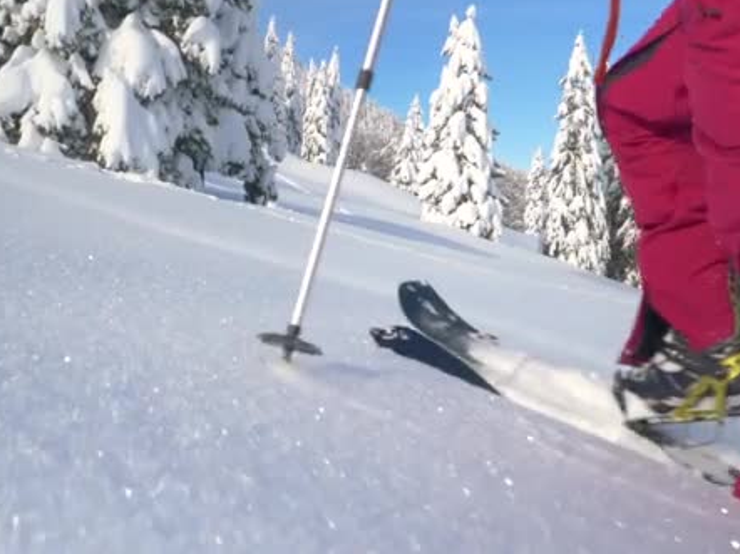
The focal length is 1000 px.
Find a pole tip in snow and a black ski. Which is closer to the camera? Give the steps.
Pole tip in snow: at (290, 342), depth ≈ 157.5 cm
Black ski: at (477, 369), depth ≈ 182.0 cm
Comparison: 157.5 < 182.0
Closer to the camera: pole tip in snow
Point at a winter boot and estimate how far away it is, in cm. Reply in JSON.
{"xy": [690, 372], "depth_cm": 175.2}
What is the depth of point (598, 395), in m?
1.727
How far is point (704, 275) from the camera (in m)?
1.860
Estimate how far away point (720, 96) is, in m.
1.436
